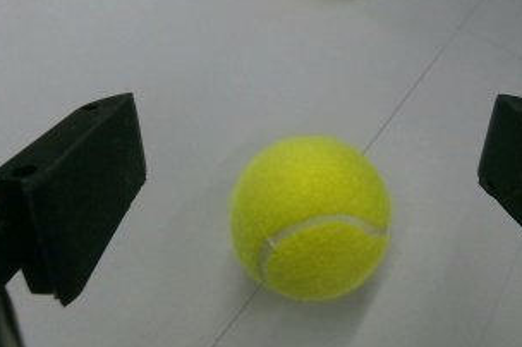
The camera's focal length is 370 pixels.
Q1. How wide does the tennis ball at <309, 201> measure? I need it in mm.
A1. approximately 59 mm

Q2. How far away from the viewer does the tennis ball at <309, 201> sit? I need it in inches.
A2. approximately 5.0 in

